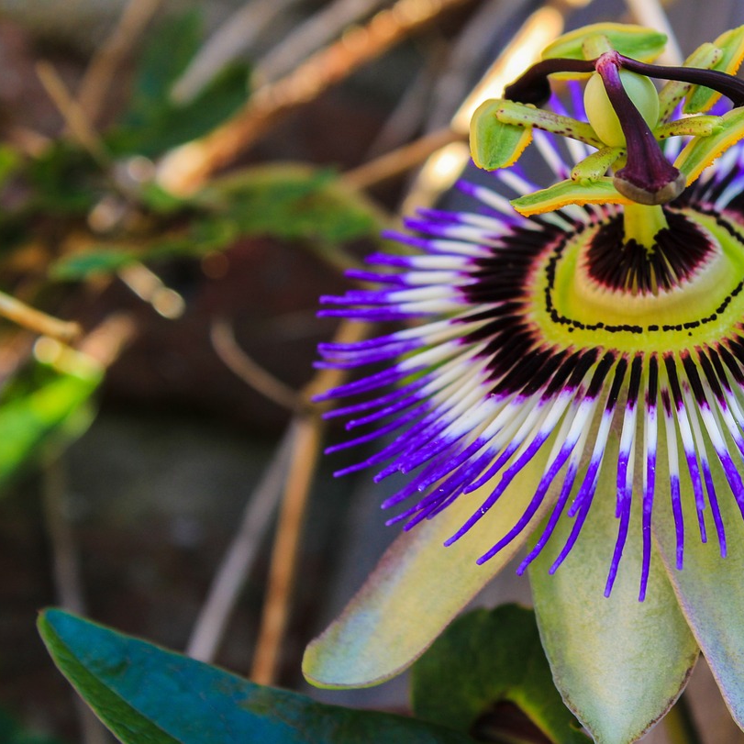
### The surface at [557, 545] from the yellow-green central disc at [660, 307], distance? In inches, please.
Roughly 1.0 in.

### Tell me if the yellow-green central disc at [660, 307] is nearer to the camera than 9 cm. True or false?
False.

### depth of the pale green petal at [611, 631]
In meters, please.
Maybe 0.121 m.

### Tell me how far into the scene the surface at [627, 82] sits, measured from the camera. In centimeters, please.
The surface at [627, 82] sits about 13.1 cm away.

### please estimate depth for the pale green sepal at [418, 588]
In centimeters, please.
Roughly 12.7 cm from the viewpoint.

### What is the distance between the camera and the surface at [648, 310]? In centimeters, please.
Estimated at 14.0 cm.

